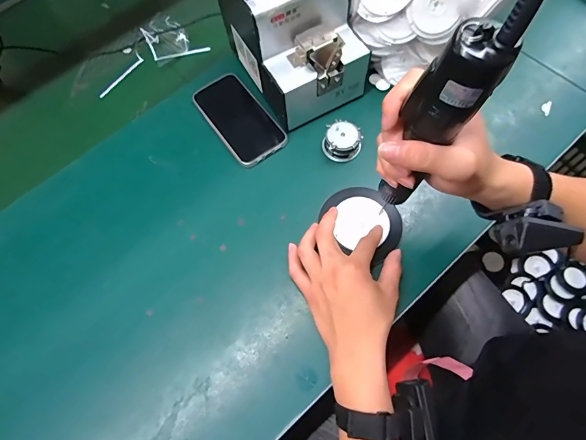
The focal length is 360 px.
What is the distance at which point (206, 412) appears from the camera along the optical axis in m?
0.379

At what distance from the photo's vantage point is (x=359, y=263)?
37.3 centimetres

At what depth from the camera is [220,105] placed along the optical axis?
51.2 centimetres

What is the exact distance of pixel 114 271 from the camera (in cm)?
43.1

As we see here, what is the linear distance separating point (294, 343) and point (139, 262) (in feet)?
0.682

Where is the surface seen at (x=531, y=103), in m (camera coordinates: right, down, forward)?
(0.326, -0.159, 0.496)

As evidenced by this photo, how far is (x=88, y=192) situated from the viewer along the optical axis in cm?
47.8

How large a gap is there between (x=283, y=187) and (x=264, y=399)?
0.805 feet

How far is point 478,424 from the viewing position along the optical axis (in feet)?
1.105

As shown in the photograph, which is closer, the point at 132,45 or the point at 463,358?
the point at 463,358

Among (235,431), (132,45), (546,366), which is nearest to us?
(546,366)

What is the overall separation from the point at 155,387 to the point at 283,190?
0.267m

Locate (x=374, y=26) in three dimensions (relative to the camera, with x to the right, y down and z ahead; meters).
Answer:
(0.104, -0.245, 0.460)

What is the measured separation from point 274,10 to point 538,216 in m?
0.332

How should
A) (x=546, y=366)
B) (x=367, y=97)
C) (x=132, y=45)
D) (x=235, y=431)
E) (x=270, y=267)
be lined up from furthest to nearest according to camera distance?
(x=132, y=45)
(x=367, y=97)
(x=270, y=267)
(x=235, y=431)
(x=546, y=366)

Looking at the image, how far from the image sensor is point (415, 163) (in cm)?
26.7

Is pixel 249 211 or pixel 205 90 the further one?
pixel 205 90

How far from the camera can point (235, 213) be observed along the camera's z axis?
459 millimetres

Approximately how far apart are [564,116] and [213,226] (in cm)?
48.9

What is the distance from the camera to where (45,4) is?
75.4cm

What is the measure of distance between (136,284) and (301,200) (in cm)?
22.0

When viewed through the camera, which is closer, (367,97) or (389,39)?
(389,39)

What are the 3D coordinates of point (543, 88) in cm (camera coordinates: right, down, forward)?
(35.1, -18.4, 50.8)
